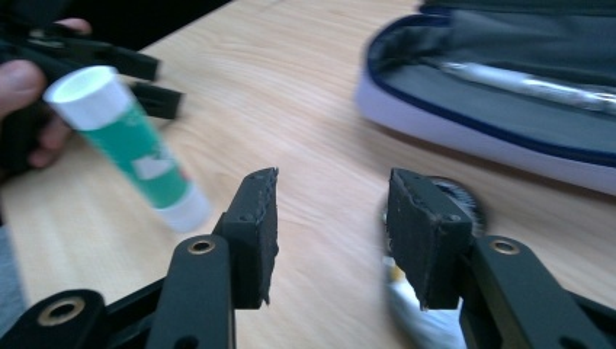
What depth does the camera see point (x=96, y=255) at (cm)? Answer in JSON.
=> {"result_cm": 19.0}
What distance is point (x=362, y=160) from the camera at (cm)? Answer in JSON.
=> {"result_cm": 19.7}
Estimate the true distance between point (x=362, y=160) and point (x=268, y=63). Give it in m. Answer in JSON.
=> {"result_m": 0.160}
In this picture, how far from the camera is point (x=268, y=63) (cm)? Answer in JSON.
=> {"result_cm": 30.1}
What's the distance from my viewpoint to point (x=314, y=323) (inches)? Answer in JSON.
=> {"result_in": 5.5}
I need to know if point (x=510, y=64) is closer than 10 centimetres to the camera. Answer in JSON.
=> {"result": false}
